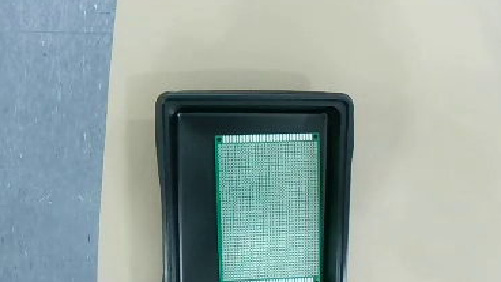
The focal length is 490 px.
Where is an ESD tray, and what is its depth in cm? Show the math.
Pixel: (170, 222)
Endpoints: (162, 220), (349, 220)
Apparent size = 349 - 162 = 187 px
Real size: about 13.3 cm
Distance = focal length * real size / apparent size = 490 * 13.3 / 187 = 34.9 cm
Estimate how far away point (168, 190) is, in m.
0.34
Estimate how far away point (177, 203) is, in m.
0.36
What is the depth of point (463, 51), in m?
0.36
